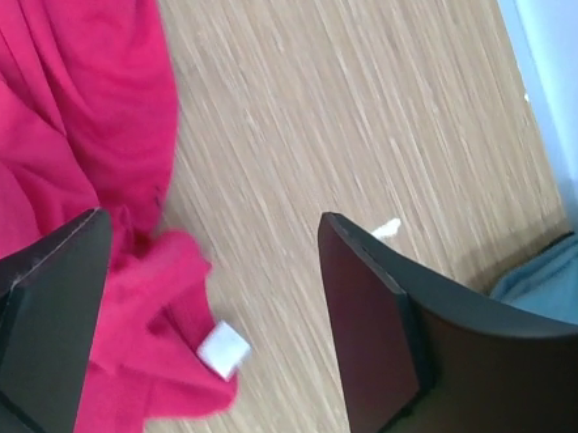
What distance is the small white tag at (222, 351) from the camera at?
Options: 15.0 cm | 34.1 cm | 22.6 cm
34.1 cm

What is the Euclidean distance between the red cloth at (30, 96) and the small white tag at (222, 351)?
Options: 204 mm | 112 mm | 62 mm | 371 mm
204 mm

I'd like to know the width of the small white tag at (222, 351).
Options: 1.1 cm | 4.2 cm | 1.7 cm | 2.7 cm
2.7 cm

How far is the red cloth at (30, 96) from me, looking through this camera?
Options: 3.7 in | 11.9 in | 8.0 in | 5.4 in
11.9 in

